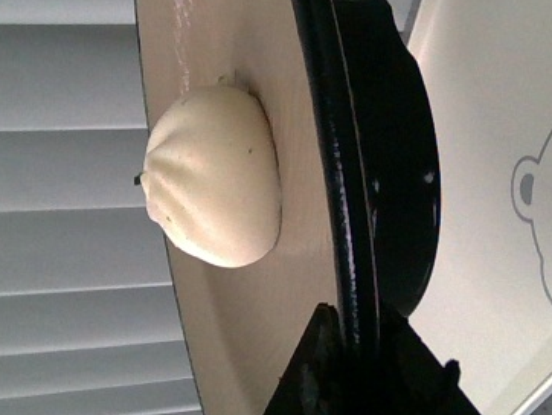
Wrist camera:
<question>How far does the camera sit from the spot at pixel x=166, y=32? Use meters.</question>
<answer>0.23 meters</answer>
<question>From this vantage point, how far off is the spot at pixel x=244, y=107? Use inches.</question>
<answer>7 inches</answer>
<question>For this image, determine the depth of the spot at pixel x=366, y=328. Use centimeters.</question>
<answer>8 centimeters</answer>
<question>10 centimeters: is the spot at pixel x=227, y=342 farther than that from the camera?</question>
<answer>yes</answer>
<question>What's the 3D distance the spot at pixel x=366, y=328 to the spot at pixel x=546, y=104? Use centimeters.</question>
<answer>24 centimeters</answer>
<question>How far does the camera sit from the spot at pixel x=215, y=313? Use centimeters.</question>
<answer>23 centimeters</answer>
